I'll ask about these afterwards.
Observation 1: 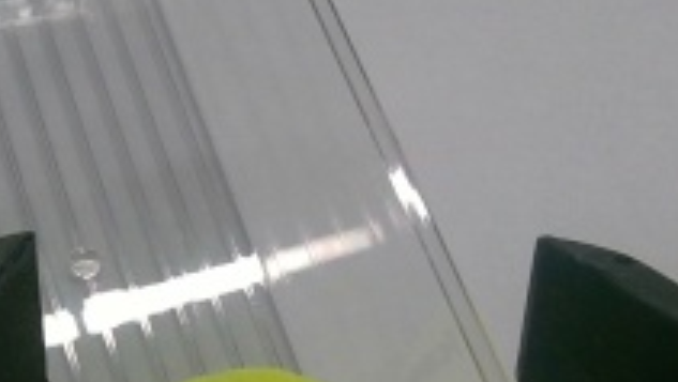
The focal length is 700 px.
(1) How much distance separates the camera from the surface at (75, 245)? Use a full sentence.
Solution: The surface at (75, 245) sits 7.0 in from the camera.
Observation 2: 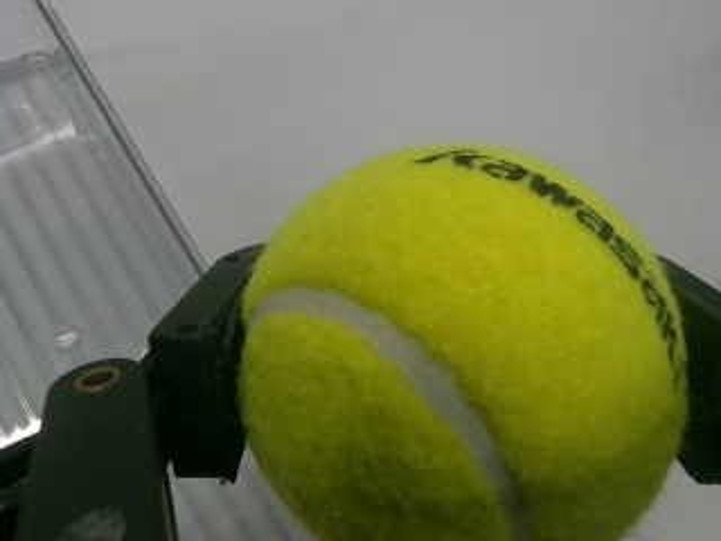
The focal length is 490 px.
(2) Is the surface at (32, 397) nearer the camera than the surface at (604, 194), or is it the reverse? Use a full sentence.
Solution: Comparing the surface at (32, 397) and the surface at (604, 194), the smaller distance from the camera belongs to the surface at (32, 397).
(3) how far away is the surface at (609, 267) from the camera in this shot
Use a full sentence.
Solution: The depth of the surface at (609, 267) is 1.8 in.
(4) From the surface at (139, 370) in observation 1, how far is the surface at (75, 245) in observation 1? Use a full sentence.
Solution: The straight-line distance between the surface at (139, 370) in observation 1 and the surface at (75, 245) in observation 1 is 1.5 in.
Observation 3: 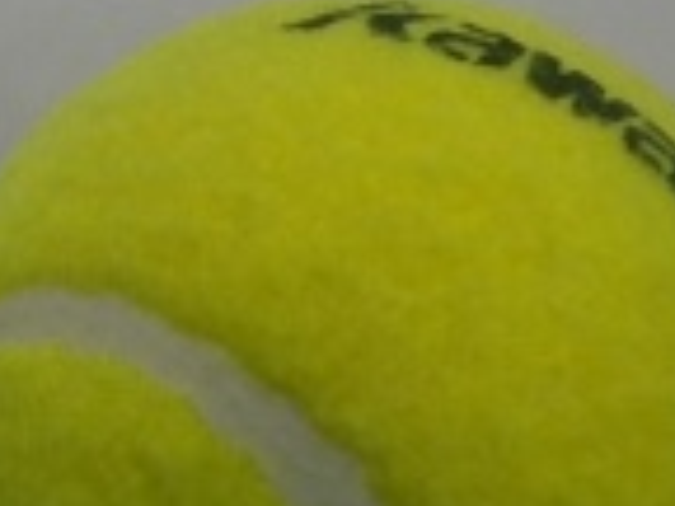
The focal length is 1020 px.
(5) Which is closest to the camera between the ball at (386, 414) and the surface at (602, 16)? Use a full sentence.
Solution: When the ball at (386, 414) and the surface at (602, 16) are compared by distance to the camera, the closer is the ball at (386, 414).
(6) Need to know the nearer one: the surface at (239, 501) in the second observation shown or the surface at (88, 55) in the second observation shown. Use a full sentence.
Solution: Between the surface at (239, 501) in the second observation shown and the surface at (88, 55) in the second observation shown, the one more in the foreground is the surface at (239, 501) in the second observation shown.
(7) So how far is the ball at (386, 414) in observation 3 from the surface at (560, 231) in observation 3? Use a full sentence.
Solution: The distance of the ball at (386, 414) in observation 3 from the surface at (560, 231) in observation 3 is about 0.5 in.
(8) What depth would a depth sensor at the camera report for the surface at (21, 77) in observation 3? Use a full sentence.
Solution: From the lens, the surface at (21, 77) in observation 3 is about 5.0 in away.
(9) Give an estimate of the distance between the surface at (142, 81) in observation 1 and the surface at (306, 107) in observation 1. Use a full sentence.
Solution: In the real scene, the surface at (142, 81) in observation 1 and the surface at (306, 107) in observation 1 are separated by 2.0 in, point to point.
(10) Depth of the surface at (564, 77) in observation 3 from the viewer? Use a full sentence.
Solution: The z-distance from the camera to the surface at (564, 77) in observation 3 is 2.1 in.
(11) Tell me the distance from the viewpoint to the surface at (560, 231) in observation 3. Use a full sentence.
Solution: From the lens, the surface at (560, 231) in observation 3 is about 1.8 in away.
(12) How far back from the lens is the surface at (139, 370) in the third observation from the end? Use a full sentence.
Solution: The surface at (139, 370) in the third observation from the end is at a depth of 6.7 in.
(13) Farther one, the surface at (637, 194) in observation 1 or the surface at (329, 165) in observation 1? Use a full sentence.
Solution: Comparing how far the surface at (637, 194) in observation 1 and the surface at (329, 165) in observation 1 are from the camera, the farther is the surface at (637, 194) in observation 1.
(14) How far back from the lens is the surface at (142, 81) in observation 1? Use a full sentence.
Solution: The z-distance from the camera to the surface at (142, 81) in observation 1 is 8.1 in.
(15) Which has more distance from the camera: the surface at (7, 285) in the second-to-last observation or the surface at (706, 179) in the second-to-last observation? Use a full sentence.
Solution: Between the surface at (706, 179) in the second-to-last observation and the surface at (7, 285) in the second-to-last observation, the more distant from the lens is the surface at (706, 179) in the second-to-last observation.
